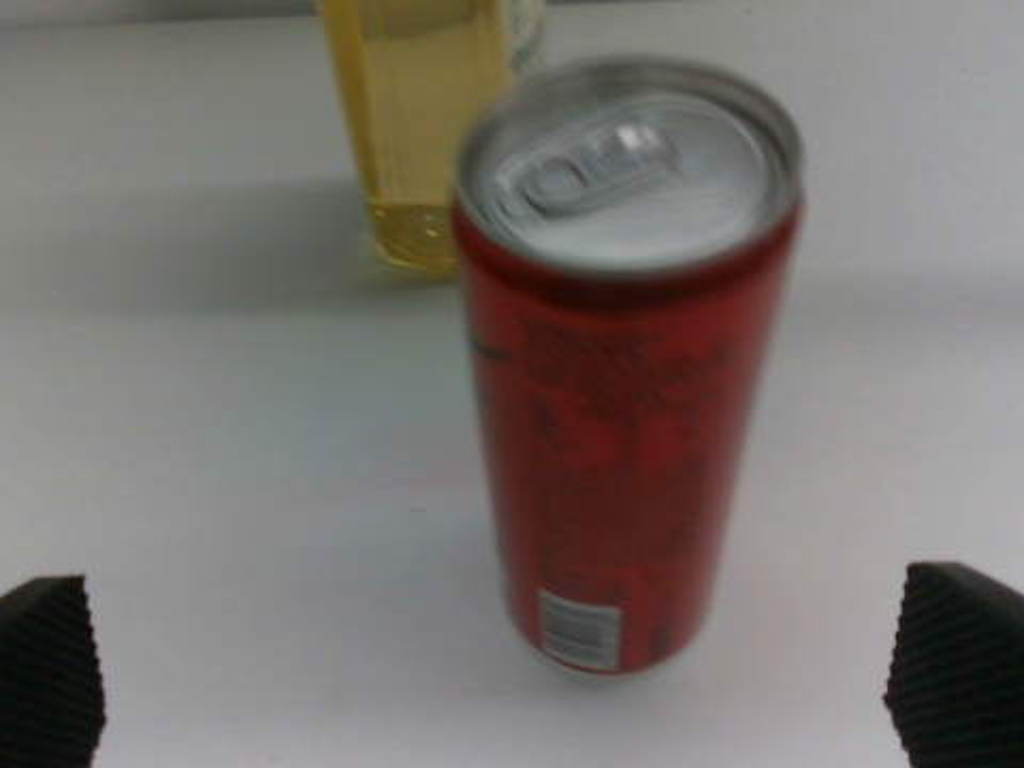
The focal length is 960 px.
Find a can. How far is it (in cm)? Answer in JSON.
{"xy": [628, 203], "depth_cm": 14.3}
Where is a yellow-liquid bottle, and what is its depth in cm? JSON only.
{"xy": [425, 52], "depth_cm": 27.4}
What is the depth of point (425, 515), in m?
0.283
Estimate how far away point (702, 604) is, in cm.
23.0
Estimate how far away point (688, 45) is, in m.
0.422
